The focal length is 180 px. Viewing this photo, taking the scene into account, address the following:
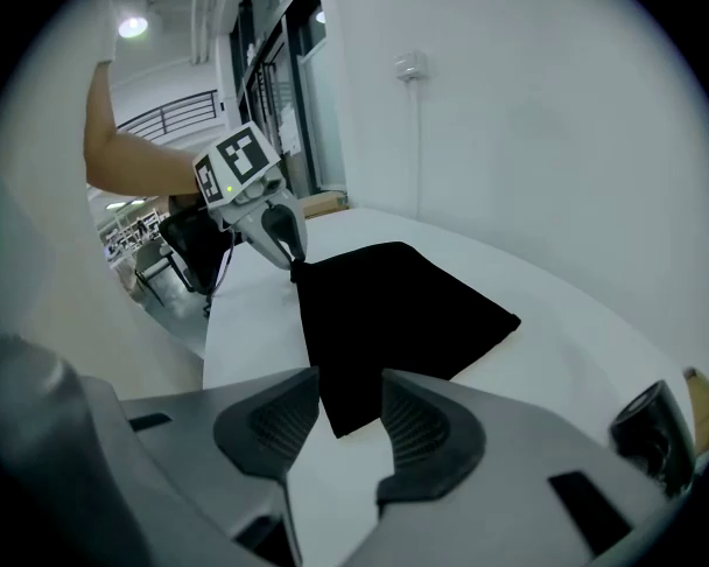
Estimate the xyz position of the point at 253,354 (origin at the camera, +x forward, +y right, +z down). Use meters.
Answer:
(0.202, -0.132, 0.092)

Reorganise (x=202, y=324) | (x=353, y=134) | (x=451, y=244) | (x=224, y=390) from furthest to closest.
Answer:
(x=202, y=324) → (x=353, y=134) → (x=451, y=244) → (x=224, y=390)

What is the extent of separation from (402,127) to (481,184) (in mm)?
314

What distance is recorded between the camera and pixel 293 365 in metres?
0.187

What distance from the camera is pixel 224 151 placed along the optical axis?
131 mm

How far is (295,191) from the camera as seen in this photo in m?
2.058

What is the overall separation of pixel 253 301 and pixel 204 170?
22.2 centimetres

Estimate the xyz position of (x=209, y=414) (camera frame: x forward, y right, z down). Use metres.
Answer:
(0.043, -0.052, 0.047)

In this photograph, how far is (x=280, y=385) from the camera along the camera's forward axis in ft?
0.256

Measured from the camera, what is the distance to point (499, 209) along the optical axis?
36.6 centimetres

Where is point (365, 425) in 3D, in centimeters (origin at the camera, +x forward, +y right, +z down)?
(13.1, 1.0, 12.5)

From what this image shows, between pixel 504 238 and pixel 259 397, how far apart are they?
0.578 metres

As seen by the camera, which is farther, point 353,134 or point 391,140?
point 353,134

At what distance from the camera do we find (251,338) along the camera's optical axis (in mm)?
224

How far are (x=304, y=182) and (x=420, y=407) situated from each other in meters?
2.073

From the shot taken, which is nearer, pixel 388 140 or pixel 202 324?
pixel 388 140

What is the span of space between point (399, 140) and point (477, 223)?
14.75 inches

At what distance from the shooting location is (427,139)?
425 millimetres

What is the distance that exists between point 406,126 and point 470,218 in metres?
0.360

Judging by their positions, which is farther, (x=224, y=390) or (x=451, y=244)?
(x=451, y=244)

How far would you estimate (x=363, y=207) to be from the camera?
0.777m

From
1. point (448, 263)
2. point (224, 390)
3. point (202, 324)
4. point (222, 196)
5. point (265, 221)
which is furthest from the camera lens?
point (202, 324)

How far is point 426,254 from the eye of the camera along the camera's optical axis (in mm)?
369
